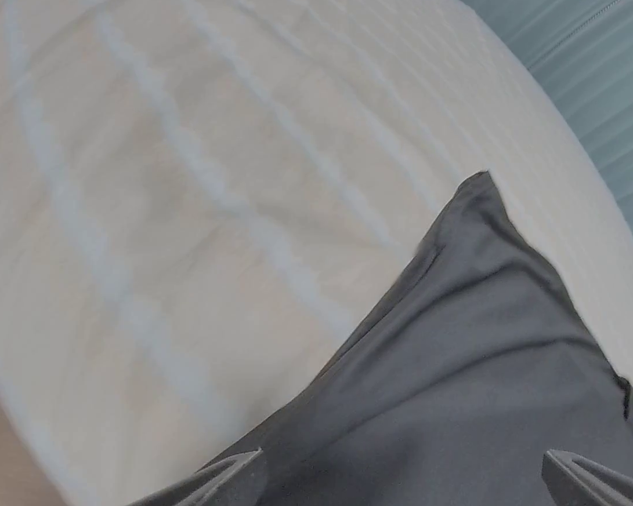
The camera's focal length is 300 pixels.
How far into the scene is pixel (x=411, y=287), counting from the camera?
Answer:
Approximately 188 millimetres
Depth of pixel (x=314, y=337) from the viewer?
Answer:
Approximately 158 millimetres
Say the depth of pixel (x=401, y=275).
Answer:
Approximately 194 millimetres
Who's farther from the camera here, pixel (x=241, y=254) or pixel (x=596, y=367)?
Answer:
Pixel (x=596, y=367)
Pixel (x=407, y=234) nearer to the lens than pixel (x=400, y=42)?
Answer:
Yes
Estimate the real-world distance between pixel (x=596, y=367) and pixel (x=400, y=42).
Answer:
Approximately 529 millimetres
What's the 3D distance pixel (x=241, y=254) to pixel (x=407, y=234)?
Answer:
Approximately 120 millimetres
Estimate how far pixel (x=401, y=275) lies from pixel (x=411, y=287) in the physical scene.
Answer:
Approximately 11 millimetres
